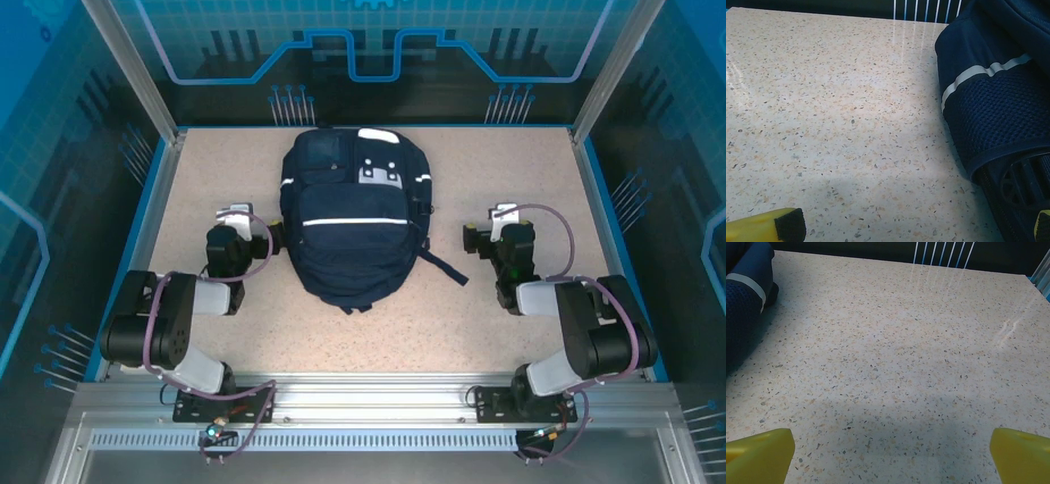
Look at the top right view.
Input: The gripper tips — how far from the backpack @ <1012, 105>?
Output: Roughly 11.2 cm
